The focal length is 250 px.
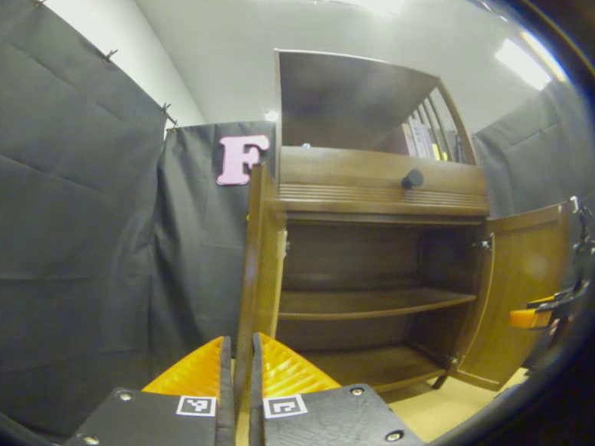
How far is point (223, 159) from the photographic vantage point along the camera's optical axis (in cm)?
122.8

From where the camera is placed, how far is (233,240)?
3.692ft

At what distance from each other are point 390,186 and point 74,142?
1.081m

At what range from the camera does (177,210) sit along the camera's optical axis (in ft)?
3.607

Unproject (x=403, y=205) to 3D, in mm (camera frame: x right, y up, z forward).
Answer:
(240, 40, 505)

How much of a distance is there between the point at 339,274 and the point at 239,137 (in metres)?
0.982

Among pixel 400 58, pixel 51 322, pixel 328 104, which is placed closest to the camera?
pixel 51 322

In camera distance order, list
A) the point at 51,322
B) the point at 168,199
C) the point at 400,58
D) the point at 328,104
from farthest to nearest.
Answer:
the point at 400,58 → the point at 168,199 → the point at 328,104 → the point at 51,322

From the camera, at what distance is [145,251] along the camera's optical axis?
96.5cm

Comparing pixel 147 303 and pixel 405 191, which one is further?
pixel 147 303

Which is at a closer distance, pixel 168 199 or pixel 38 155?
pixel 38 155

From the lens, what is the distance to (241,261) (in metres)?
1.106

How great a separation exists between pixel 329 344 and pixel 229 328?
482 mm

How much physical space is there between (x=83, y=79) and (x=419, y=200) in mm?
1353

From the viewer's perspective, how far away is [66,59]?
1.413 feet

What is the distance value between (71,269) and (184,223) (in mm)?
610

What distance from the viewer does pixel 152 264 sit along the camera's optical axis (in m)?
1.003

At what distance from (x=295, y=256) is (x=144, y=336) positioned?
2.647ft

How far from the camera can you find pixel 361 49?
1750 mm

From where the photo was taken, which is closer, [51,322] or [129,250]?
[51,322]

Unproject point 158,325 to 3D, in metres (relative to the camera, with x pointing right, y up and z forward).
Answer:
(-0.614, -0.571, 0.914)

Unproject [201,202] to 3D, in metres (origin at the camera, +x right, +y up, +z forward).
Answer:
(-0.481, 0.117, 1.148)

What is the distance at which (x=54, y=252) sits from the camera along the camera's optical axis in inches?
19.65
